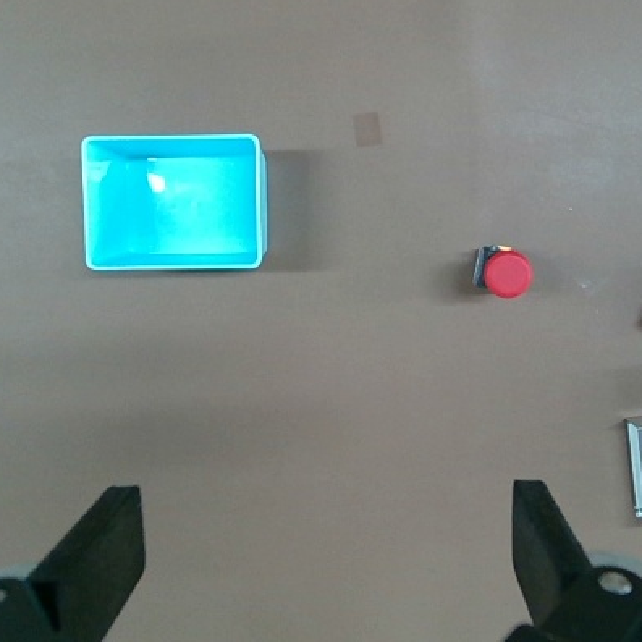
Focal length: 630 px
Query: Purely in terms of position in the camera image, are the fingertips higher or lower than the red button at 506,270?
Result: lower
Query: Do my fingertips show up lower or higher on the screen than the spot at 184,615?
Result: higher
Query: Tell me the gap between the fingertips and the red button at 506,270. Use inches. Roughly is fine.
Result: 14 in
